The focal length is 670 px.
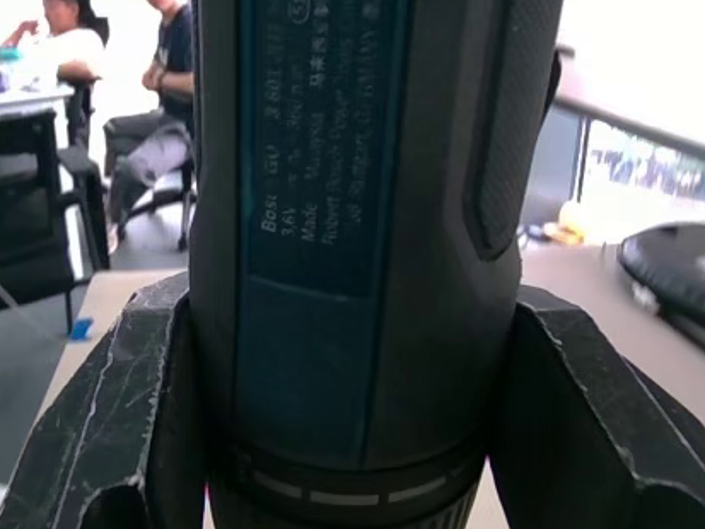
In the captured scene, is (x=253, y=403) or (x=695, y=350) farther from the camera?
(x=695, y=350)

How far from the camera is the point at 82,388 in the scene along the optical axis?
0.067 m

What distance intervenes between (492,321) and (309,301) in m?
0.020

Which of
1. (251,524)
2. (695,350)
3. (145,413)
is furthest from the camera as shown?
(695,350)

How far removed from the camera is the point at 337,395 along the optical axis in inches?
2.80

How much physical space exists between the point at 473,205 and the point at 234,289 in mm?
25

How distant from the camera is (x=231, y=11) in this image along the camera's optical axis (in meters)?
0.058

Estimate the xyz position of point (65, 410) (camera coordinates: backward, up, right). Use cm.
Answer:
(-6.4, -1.4, -2.8)

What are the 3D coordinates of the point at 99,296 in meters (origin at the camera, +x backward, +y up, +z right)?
(-0.719, -0.034, -0.275)

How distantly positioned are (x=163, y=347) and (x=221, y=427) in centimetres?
1.3

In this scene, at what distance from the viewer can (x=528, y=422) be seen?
79 millimetres

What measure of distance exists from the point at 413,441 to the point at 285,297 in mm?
22

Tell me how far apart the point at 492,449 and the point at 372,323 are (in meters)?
0.034

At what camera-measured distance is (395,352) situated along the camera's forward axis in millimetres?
69

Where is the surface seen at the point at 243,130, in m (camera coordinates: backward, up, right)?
(-0.062, 0.013, -0.010)

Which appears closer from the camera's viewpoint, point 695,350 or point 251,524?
point 251,524

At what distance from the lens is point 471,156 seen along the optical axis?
62 mm

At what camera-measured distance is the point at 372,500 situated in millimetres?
78

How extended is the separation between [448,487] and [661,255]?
0.717 meters

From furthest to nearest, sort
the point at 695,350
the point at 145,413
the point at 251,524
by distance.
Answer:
the point at 695,350 → the point at 251,524 → the point at 145,413

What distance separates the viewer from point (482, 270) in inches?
2.69

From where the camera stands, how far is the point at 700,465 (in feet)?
0.209

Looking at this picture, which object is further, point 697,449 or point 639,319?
point 639,319
